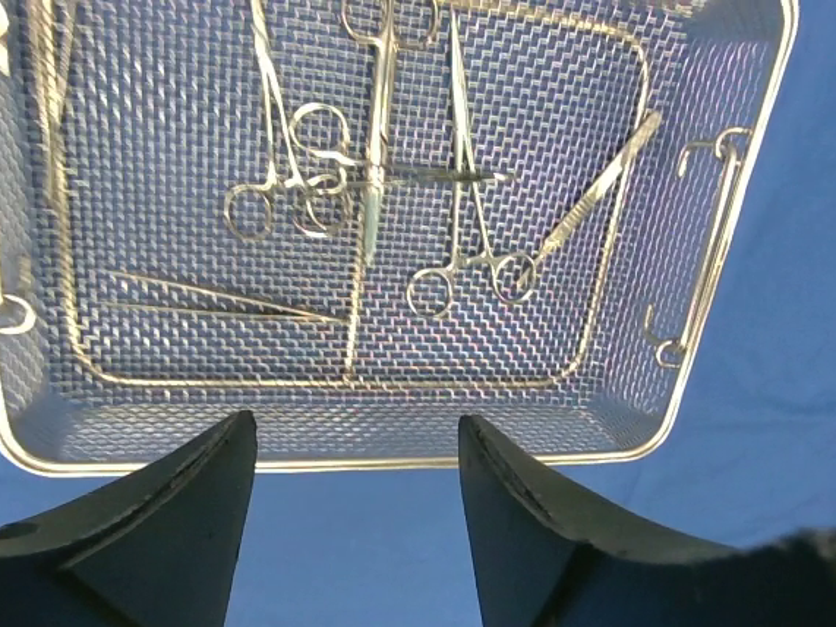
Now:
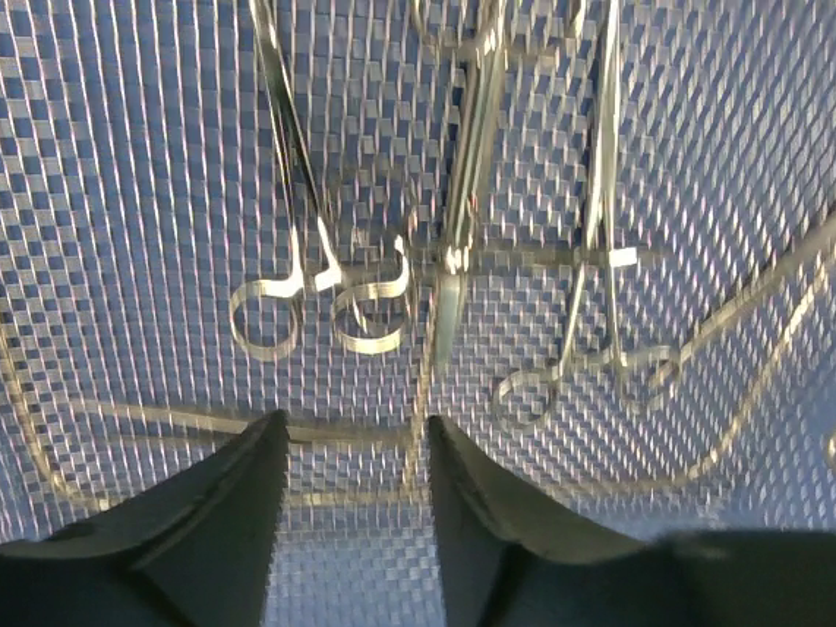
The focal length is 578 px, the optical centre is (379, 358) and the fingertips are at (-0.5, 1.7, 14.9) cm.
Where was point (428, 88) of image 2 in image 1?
[352, 63]
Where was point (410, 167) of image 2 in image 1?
[343, 110]
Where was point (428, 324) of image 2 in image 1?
[358, 223]
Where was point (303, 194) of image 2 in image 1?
[278, 125]
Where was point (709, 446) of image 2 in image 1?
[571, 344]
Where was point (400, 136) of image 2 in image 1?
[336, 91]
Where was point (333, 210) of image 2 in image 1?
[295, 135]
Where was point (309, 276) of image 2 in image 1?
[280, 181]
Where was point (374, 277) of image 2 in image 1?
[322, 185]
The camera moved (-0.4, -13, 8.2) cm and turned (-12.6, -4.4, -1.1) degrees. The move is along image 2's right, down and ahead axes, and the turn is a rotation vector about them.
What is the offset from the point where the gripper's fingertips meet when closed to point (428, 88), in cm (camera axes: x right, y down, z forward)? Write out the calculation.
In image 1: (352, 63)
Lens distortion: small
With the camera's turn undone = (352, 63) rotated by (12.6, 4.4, 1.1) degrees = (404, -121)
Parallax in y = -121 − 88 = -209 px
Pixels from centre = -121 − 358 = -479 px
Depth = (focal length × move down − pixels from centre × move ahead) ÷ parallax = (578 × (-13) − (-479) × 8.2) ÷ (-209) = (-7514 − (-3927.8)) ÷ (-209) = -3586.2 ÷ (-209) = 17.2 cm
Right of the camera = (x − centre x) × depth ÷ focal length = (428 − 379) × 17.2 ÷ 578 = 1.5 cm
Down from the camera = (y − centre y) × depth ÷ focal length = (88 − 358) × 17.2 ÷ 578 = -8.0 cm
Offset = (right, down, depth) − fingertips = (1.5, -8.0, 17.2) − (-0.5, 1.7, 14.9) = (2.0, -9.7, 2.3) cm
Would closing now pinch that exact spot? no
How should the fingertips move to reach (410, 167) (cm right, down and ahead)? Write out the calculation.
In image 1: (343, 110)
Lens distortion: small
With the camera's turn undone = (343, 110) rotated by (12.6, 4.4, 1.1) degrees = (393, -59)
Parallax in y = -59 − 167 = -226 px
Pixels from centre = -59 − 358 = -417 px
Depth = (focal length × move down − pixels from centre × move ahead) ÷ parallax = (578 × (-13) − (-417) × 8.2) ÷ (-226) = (-7514 − (-3419.4)) ÷ (-226) = -4094.6 ÷ (-226) = 18.1 cm
Right of the camera = (x − centre x) × depth ÷ focal length = (410 − 379) × 18.1 ÷ 578 = 1.0 cm
Down from the camera = (y − centre y) × depth ÷ focal length = (167 − 358) × 18.1 ÷ 578 = -6.0 cm
Offset = (right, down, depth) − fingertips = (1.0, -6.0, 18.1) − (-0.5, 1.7, 14.9) = (1.5, -7.7, 3.2) cm
Would closing now pinch that exact spot? no
